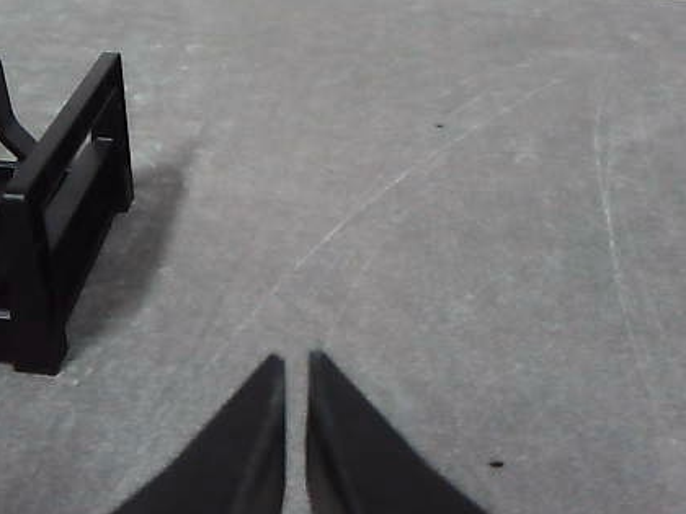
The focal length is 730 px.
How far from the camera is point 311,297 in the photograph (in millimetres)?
319

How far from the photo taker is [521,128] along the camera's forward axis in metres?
0.459

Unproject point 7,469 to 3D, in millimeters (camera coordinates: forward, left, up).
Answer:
(239, 109, -69)

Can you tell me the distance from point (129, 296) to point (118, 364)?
3.9 centimetres

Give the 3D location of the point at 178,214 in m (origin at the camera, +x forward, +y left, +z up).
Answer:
(0.358, 0.081, 0.021)

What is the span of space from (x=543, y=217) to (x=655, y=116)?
0.524ft

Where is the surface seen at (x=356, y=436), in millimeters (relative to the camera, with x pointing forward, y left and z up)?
(93, -2, -22)

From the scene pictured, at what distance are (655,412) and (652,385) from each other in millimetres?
14

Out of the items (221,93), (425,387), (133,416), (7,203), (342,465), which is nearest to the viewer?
(342,465)

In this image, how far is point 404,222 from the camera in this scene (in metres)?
0.368

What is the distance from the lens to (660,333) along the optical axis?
320 mm

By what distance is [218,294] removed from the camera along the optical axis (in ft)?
1.033

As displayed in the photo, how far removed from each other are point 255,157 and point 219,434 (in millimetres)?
324

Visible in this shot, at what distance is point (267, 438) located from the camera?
0.094 metres

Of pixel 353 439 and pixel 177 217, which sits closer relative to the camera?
pixel 353 439

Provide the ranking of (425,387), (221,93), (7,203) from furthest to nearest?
1. (221,93)
2. (425,387)
3. (7,203)

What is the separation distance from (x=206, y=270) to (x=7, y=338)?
0.089 meters

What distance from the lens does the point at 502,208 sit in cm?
38.6

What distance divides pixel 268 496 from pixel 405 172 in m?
0.321

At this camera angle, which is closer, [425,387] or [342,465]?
[342,465]

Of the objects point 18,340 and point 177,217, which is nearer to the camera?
point 18,340

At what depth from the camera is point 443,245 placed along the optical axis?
0.356 meters

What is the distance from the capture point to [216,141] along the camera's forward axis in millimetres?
416
